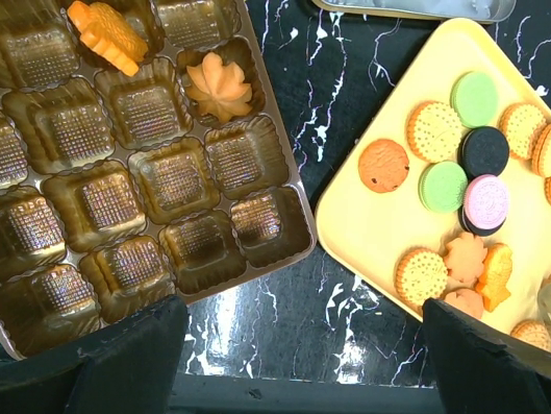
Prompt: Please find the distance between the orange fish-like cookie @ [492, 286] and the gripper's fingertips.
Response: around 10.5 in

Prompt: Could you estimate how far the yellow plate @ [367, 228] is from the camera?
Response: around 12.8 in

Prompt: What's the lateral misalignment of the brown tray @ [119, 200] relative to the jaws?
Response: left 4.8 in

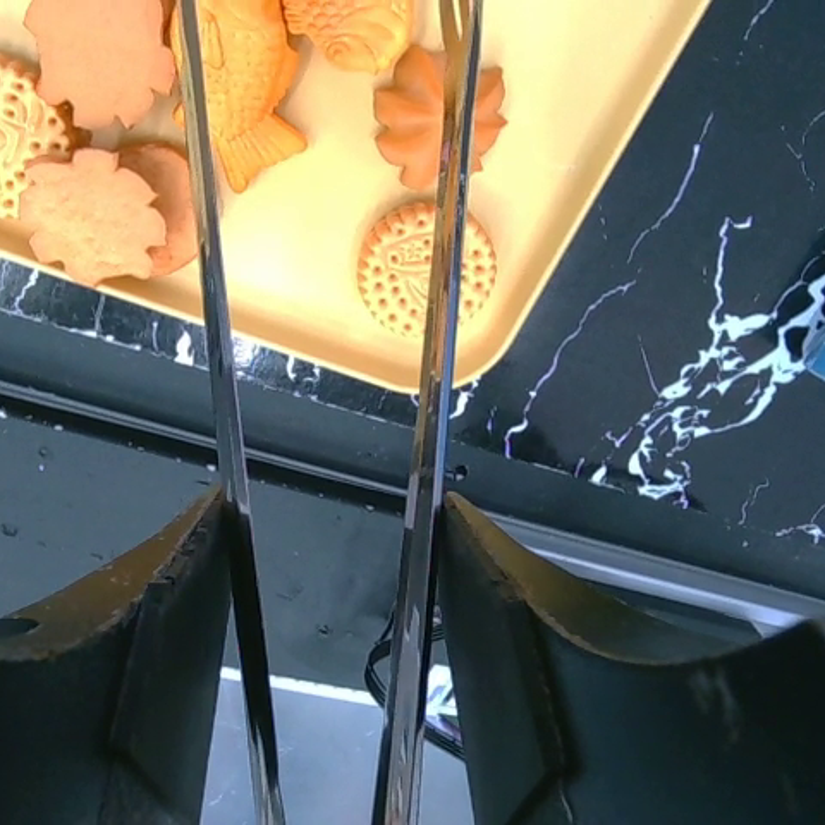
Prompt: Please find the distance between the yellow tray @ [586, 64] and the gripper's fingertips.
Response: around 6.6 in

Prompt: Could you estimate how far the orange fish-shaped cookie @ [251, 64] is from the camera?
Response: around 7.6 in

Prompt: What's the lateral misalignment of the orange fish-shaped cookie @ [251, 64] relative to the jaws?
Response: left 1.0 in

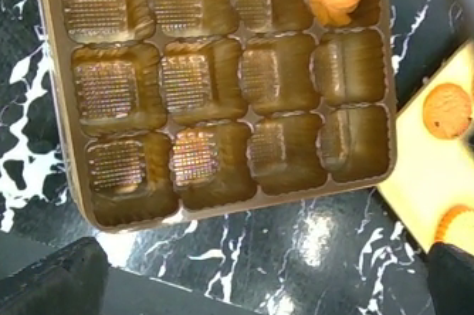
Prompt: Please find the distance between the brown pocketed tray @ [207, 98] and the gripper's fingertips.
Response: around 7.5 in

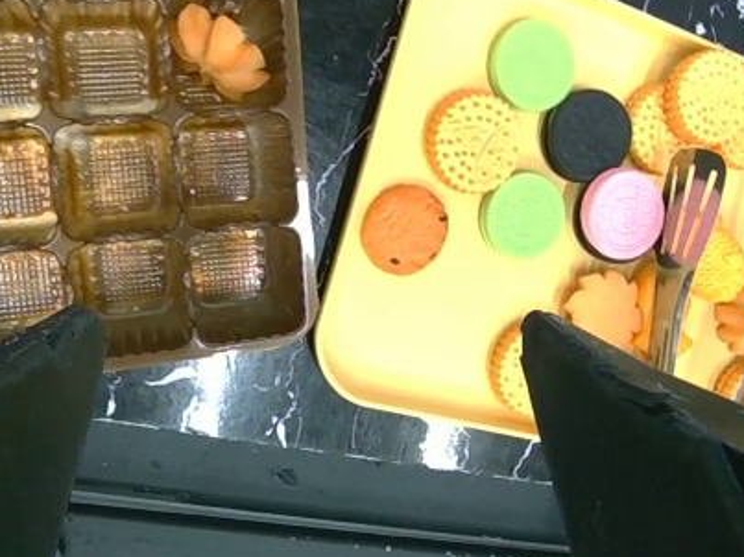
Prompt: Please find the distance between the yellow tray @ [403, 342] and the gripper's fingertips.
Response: around 8.1 in

